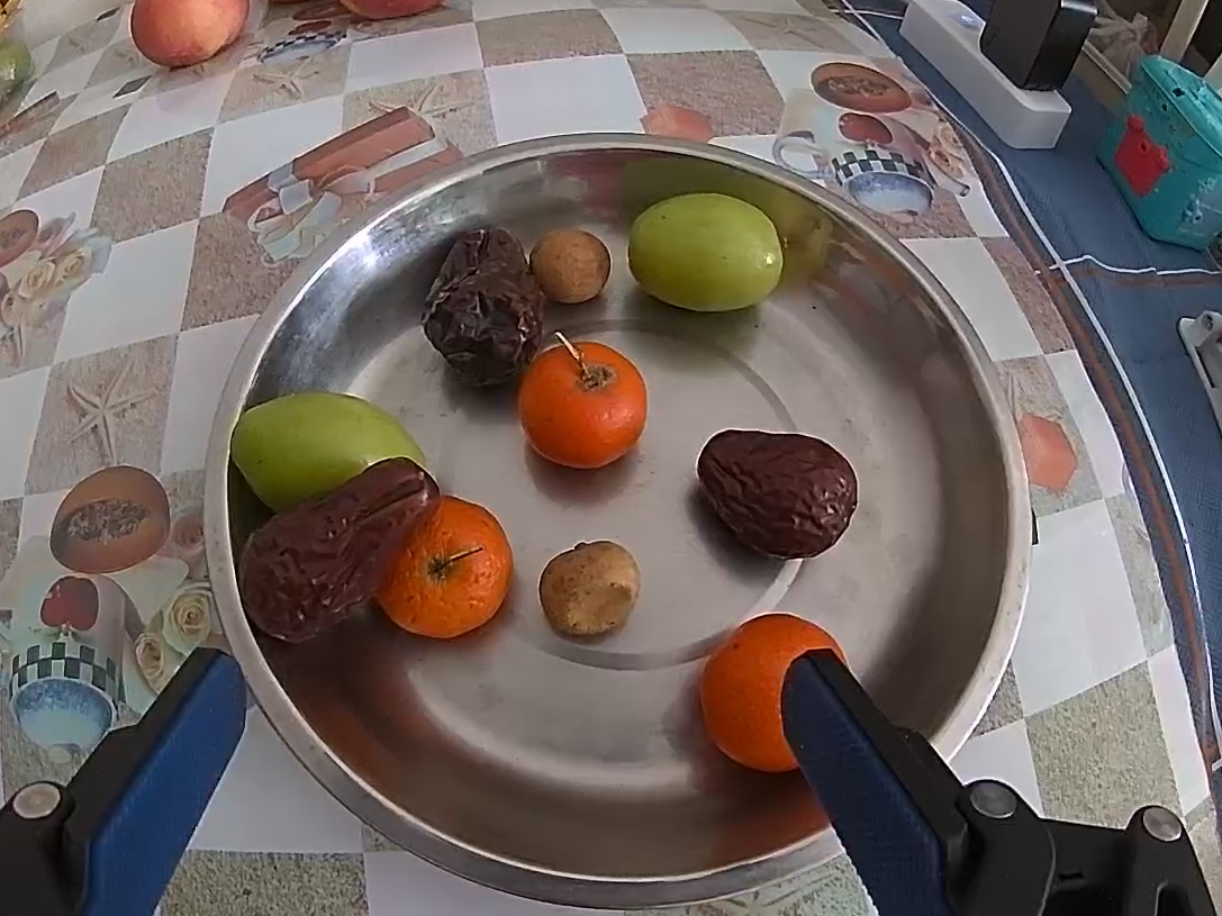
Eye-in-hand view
<question>After img = np.fliplr(img), which side of the dark brown date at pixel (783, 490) is the small round tan fruit at pixel (589, 587) on, right or left?</question>
<answer>Right.</answer>
<question>If the small round tan fruit at pixel (589, 587) is towed to the right on screen, is it being pulled toward the dark brown date?</question>
<answer>Yes.</answer>
